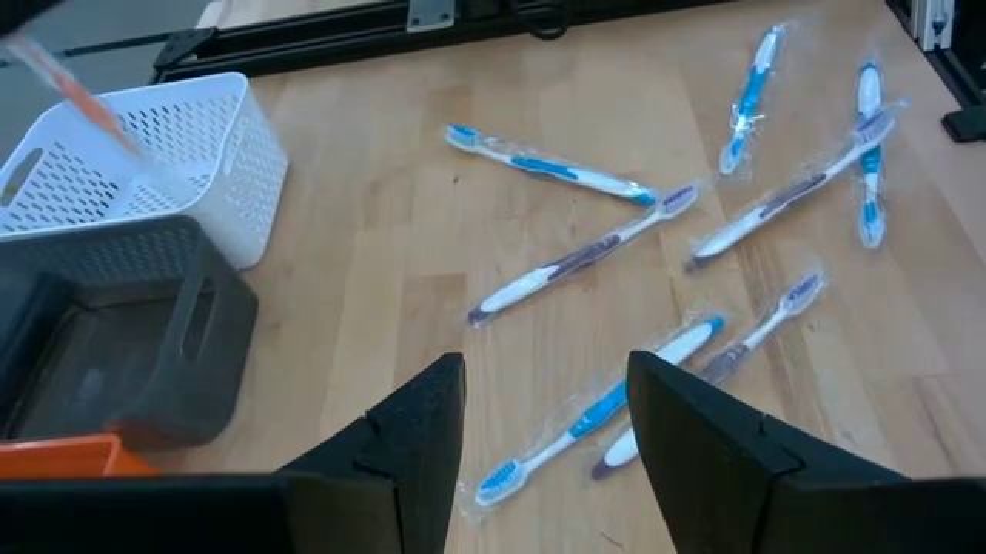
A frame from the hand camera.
Must the end effector translate rightward to align with the blue toothbrush located at x=744, y=108? Return a boolean.
=> true
How far to the left or right of where the gripper is pointing is the black bin located at x=128, y=302? In millimetres, please.
=> 314 to the left
how far sideways is the orange bin located at x=80, y=456 from the tool tip
In millimetres, please.
=> 255 to the left
remaining end effector advance to the blue toothbrush located at x=744, y=108? In millimetres, please. Number only.
=> 322
